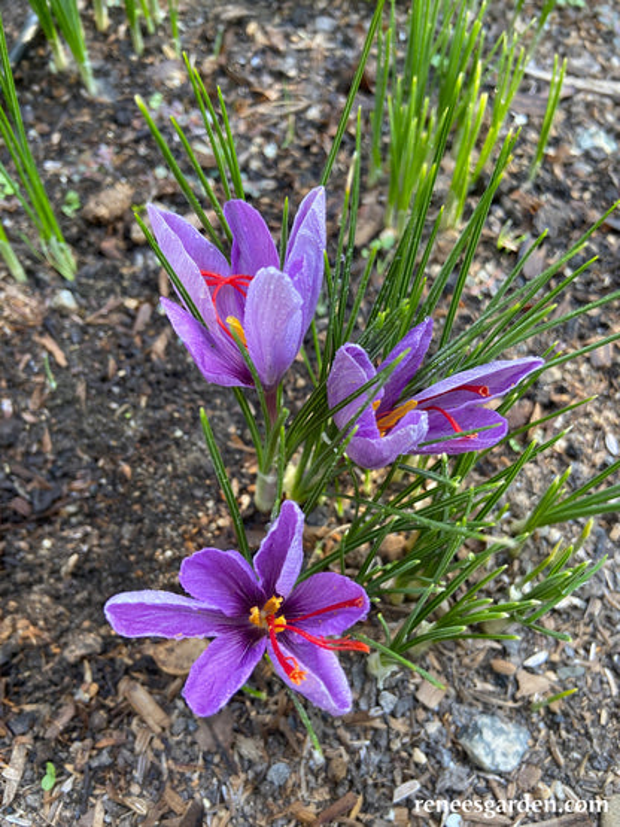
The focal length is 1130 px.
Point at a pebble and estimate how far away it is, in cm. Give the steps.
Position in the image: (495, 742)
Opposite edges: (459, 733), (525, 751)
Span in pixels = sqrt((525 - 459)^2 + (751 - 733)^2) = 68 px
Physical span ≈ 2.1 cm
Depth = focal length * physical span / span in pixels = 1130 * 2.1 / 68 = 34.9 cm
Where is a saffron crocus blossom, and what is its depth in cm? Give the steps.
Position in the image: (255, 620)
Opposite edges: (106, 608), (362, 617)
Span in pixels = sqrt((362 - 106)^2 + (617 - 608)^2) = 256 px
Physical span ≈ 6.6 cm
Depth = focal length * physical span / span in pixels = 1130 * 6.6 / 256 = 29.1 cm
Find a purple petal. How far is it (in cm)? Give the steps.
Position in the image: (307, 252)
Opposite edges: (304, 331), (315, 188)
Span in pixels = sqrt((315 - 304)^2 + (331 - 188)^2) = 143 px
Physical span ≈ 3.6 cm
Depth = focal length * physical span / span in pixels = 1130 * 3.6 / 143 = 28.4 cm
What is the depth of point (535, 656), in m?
0.37
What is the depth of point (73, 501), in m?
0.39
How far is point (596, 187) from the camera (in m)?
0.48
